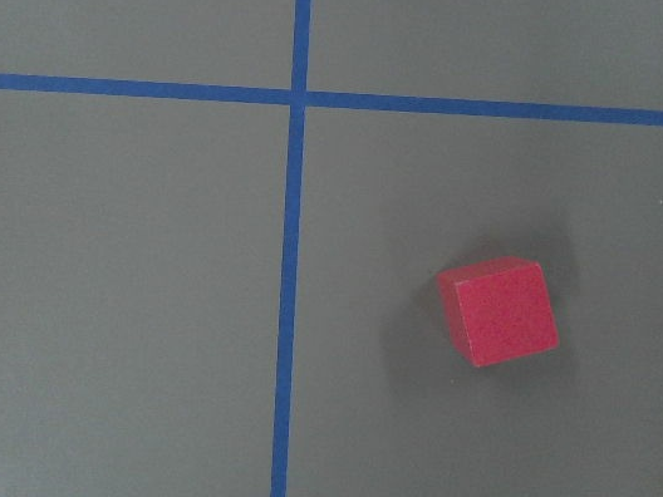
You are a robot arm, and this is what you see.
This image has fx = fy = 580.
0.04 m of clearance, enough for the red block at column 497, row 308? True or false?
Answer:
false
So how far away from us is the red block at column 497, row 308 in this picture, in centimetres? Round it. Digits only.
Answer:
33
